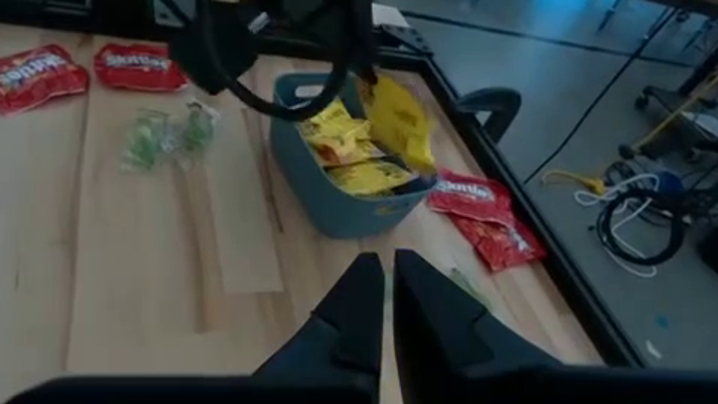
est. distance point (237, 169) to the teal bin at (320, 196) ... 9 centimetres
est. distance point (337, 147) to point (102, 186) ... 18 centimetres
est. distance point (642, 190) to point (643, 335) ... 75 centimetres
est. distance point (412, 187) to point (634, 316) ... 174 centimetres
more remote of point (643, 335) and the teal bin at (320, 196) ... point (643, 335)
